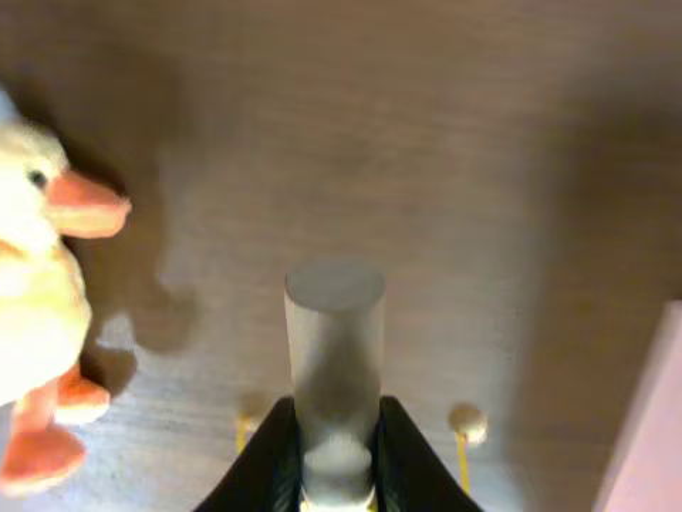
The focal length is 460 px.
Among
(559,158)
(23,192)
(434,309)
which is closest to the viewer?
(23,192)

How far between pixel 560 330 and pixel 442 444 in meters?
0.081

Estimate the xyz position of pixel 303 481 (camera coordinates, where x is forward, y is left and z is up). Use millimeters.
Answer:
(91, 7, -45)

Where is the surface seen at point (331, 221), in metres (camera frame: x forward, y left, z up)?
(0.202, 0.004, 0.015)

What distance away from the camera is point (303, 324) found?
0.077 meters

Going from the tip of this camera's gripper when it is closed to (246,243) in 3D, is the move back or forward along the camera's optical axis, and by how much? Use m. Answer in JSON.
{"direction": "forward", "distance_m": 0.113}

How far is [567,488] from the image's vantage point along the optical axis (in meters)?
0.233

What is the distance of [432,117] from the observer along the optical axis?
0.185 m

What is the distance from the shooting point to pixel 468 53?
0.581ft

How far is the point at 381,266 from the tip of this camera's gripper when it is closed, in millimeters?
116

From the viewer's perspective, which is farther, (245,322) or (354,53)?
(245,322)

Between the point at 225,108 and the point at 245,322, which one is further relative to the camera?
the point at 245,322

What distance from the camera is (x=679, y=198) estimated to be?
0.186m

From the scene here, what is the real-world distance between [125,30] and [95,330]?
0.140 m

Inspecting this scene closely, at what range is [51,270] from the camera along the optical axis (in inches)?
7.21

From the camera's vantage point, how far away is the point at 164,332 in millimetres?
225

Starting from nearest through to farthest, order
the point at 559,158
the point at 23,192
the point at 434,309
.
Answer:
the point at 23,192 < the point at 559,158 < the point at 434,309

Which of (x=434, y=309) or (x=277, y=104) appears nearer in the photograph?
(x=277, y=104)

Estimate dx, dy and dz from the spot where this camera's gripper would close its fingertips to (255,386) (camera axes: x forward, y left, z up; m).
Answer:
(0.136, 0.043, -0.031)

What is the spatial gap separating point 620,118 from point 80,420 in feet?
0.904

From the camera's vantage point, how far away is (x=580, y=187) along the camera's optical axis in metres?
0.188

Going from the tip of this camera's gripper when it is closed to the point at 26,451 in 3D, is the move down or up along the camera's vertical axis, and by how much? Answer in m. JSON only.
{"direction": "down", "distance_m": 0.046}

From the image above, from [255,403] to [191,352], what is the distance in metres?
0.041

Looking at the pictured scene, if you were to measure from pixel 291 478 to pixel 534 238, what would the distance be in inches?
6.00

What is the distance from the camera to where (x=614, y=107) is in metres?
0.178

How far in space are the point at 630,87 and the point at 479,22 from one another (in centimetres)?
6.3

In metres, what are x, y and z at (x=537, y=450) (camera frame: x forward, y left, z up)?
(0.228, -0.098, -0.097)
